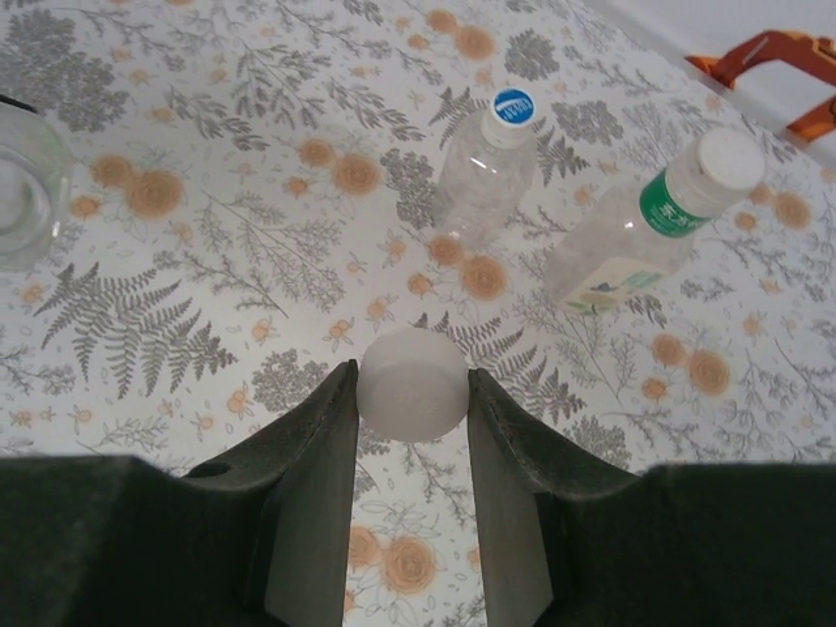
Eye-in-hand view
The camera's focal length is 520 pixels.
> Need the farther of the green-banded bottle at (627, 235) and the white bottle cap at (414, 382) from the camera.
The green-banded bottle
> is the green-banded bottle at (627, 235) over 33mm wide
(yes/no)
Yes
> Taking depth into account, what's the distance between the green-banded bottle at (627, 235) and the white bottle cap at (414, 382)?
Approx. 0.235m
